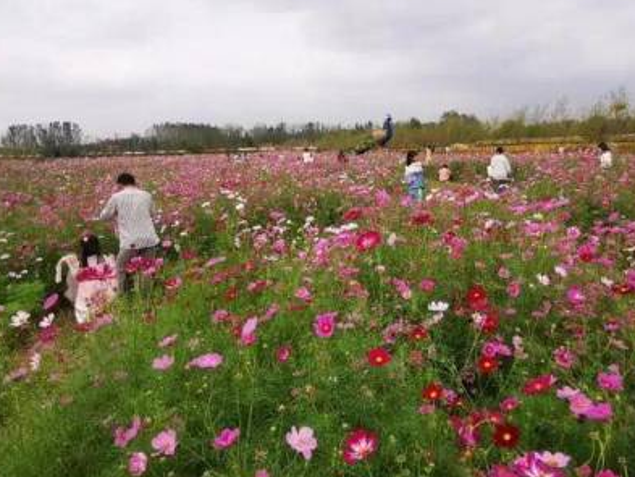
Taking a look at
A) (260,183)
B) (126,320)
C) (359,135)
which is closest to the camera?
(126,320)

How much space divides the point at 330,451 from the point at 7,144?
2183 inches

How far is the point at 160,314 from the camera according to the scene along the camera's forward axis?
10.6 feet

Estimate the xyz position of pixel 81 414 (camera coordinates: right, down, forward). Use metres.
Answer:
(-1.19, 0.87, 2.44)

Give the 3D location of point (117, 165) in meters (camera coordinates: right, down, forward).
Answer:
(-9.82, -3.74, 21.90)

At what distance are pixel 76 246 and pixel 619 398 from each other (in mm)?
7199

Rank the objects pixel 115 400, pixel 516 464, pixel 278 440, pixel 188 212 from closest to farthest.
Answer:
1. pixel 516 464
2. pixel 278 440
3. pixel 115 400
4. pixel 188 212

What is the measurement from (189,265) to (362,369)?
8.01ft

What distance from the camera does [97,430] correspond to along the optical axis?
2404mm

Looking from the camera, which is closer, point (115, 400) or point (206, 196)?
point (115, 400)

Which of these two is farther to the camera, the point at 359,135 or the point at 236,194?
the point at 359,135

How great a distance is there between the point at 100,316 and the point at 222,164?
1526 cm

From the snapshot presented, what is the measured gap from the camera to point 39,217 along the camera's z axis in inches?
330

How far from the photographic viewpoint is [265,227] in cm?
723

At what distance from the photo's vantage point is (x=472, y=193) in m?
4.62

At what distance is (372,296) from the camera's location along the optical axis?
3.32m

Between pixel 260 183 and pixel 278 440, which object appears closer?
pixel 278 440

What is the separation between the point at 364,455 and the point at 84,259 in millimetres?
5016

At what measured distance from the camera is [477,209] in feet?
16.0

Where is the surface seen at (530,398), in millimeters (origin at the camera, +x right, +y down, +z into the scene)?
(1059, 772, 2206)

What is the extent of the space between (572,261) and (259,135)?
7234cm

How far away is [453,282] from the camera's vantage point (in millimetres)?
3210

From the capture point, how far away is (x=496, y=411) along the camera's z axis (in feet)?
6.93
